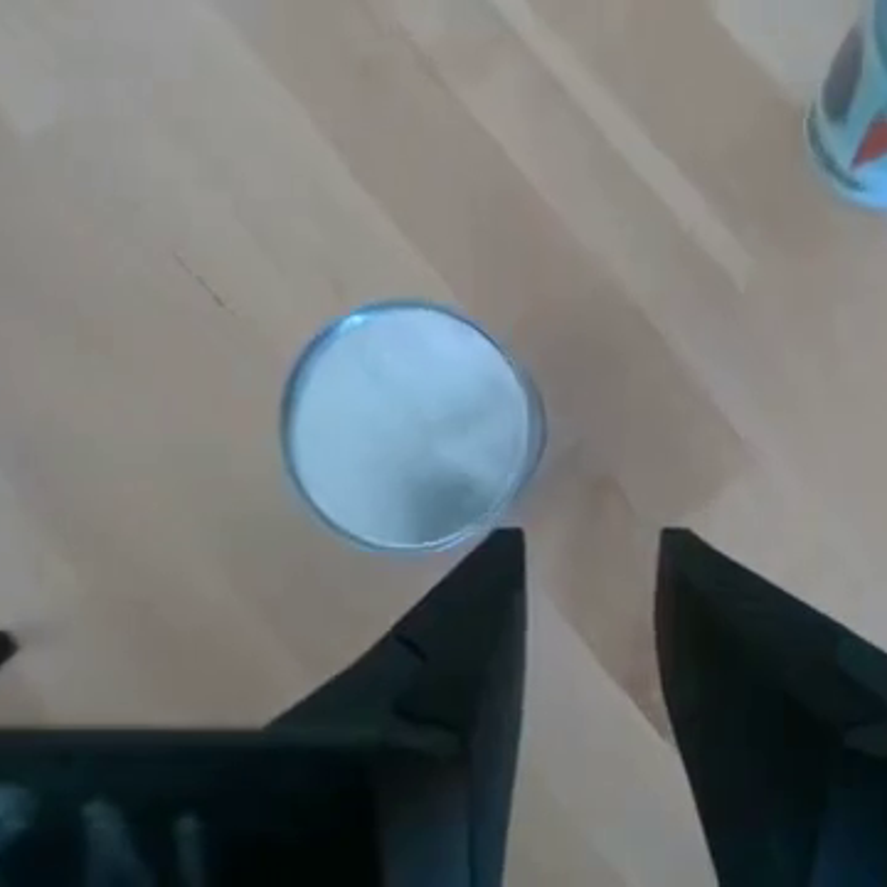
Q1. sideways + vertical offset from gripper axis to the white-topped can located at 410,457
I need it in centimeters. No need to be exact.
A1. left: 4cm / down: 2cm

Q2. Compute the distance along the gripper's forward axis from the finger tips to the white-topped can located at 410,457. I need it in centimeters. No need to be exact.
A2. approximately 10cm

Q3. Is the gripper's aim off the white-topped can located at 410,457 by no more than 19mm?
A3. nope

